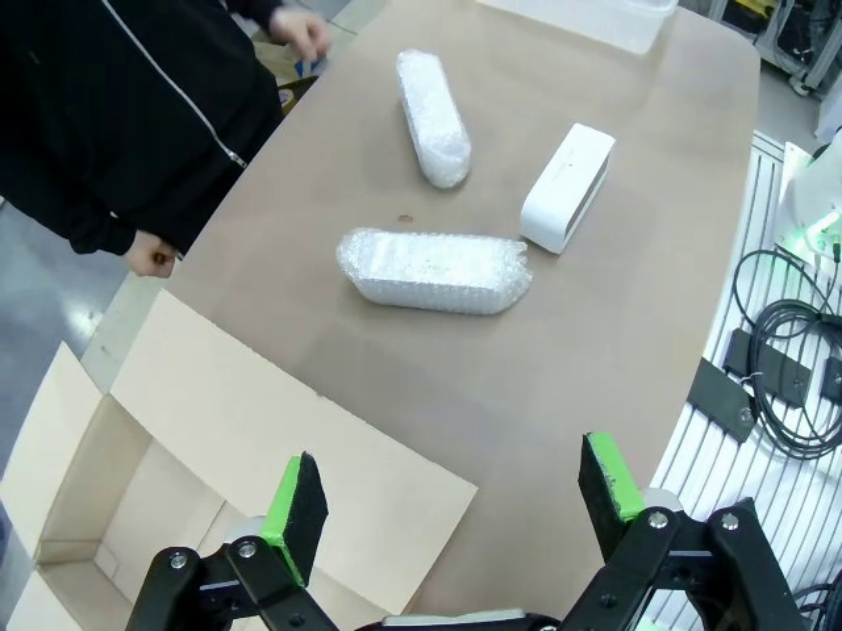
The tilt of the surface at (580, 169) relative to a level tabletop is 1°.
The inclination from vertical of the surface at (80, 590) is 1°.
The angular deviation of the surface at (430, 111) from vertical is 88°.
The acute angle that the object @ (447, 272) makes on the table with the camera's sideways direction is 6°.
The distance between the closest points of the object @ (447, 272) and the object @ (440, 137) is 3.7 in.
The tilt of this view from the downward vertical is 20°.
